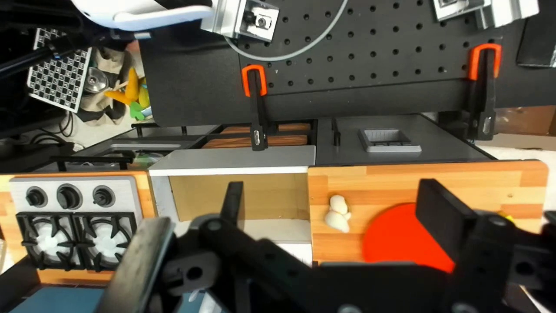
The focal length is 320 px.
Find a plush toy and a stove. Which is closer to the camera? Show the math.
Plush toy: pixel (338, 214), depth ≈ 59.8 cm
Stove: pixel (78, 226), depth ≈ 69.3 cm
Comparison: 59.8 < 69.3
Answer: plush toy
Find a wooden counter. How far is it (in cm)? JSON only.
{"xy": [369, 186], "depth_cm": 58.7}
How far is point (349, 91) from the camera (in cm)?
42.7
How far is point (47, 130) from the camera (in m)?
1.330
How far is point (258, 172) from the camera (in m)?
0.647
